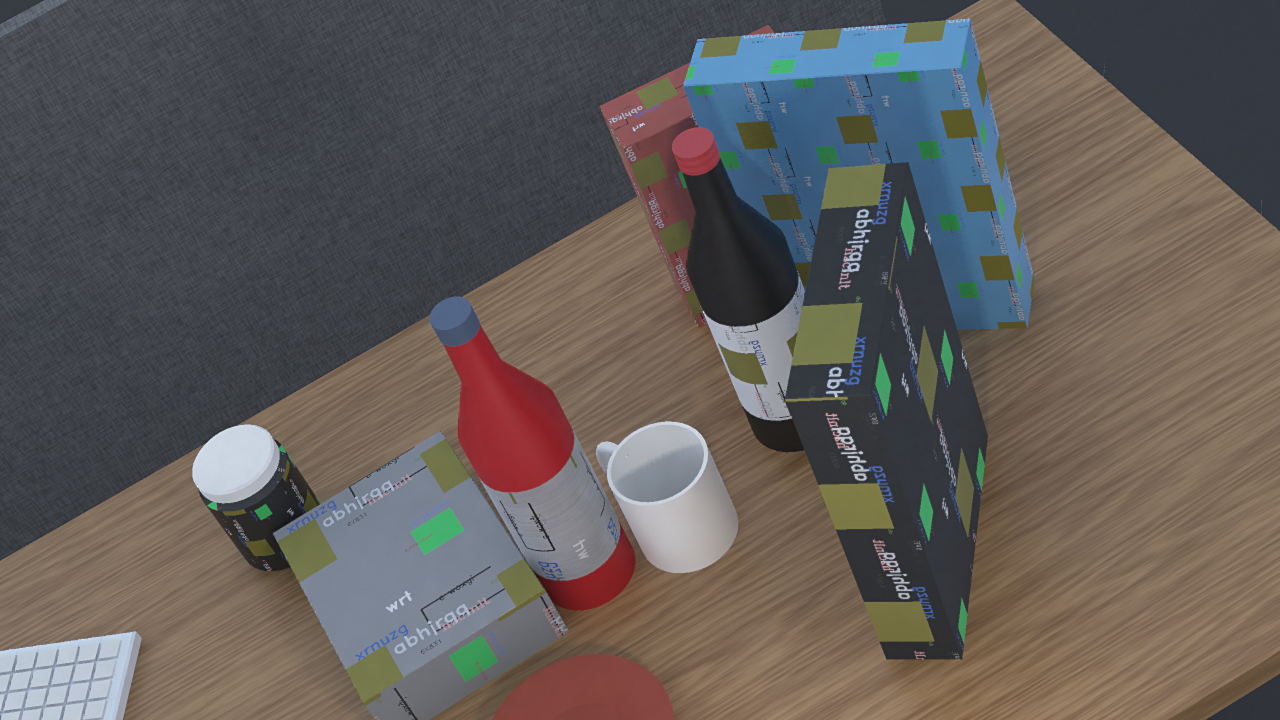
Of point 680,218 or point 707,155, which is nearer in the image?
point 707,155

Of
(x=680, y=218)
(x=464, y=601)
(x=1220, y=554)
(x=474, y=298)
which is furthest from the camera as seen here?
(x=474, y=298)

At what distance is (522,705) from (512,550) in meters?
0.118

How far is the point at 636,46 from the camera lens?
2.282m

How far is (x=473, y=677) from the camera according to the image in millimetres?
1626

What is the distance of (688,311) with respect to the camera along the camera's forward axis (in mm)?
1830

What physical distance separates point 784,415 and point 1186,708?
38.0cm

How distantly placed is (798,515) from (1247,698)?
788 millimetres

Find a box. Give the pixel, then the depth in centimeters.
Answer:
(872, 117), 156.6 centimeters

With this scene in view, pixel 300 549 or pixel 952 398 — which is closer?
pixel 952 398

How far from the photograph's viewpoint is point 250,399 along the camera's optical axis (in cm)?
234.4

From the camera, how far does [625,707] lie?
62.18 inches

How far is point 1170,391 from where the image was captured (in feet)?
5.335

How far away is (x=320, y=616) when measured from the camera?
5.421 ft

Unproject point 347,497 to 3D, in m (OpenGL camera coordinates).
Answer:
(-0.231, -0.109, -1.725)

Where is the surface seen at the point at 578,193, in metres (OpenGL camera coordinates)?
(-0.067, 0.181, -2.367)

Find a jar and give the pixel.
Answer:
(252, 491)

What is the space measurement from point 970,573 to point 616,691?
0.885 ft

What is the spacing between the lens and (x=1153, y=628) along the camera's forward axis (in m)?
1.499
